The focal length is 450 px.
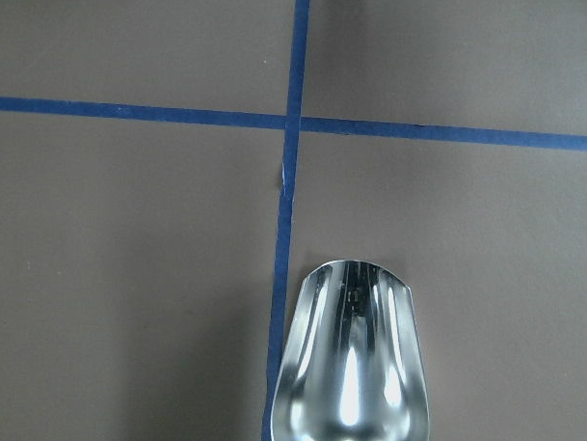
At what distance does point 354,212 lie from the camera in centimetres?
31.3

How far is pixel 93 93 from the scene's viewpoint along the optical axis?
1.044ft

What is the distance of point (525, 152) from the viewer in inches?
12.15

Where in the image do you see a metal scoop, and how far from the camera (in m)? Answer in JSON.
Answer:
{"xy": [349, 377], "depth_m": 0.292}

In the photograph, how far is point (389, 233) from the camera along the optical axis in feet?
1.02

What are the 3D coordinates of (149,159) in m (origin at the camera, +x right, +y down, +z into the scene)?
(-0.102, -0.043, 0.317)

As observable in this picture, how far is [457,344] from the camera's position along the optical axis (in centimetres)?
31.1

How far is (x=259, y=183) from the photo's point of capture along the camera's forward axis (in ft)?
1.03

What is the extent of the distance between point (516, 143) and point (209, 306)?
0.798 ft

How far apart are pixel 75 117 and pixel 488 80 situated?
0.29 m

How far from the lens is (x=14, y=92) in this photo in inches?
12.60

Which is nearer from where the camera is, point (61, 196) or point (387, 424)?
point (387, 424)

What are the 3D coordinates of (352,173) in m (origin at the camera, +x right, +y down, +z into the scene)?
(0.041, -0.033, 0.312)

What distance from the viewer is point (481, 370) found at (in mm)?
311

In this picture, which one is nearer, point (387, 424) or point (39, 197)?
point (387, 424)

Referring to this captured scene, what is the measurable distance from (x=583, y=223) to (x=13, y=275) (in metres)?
0.41

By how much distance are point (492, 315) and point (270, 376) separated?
0.16 m
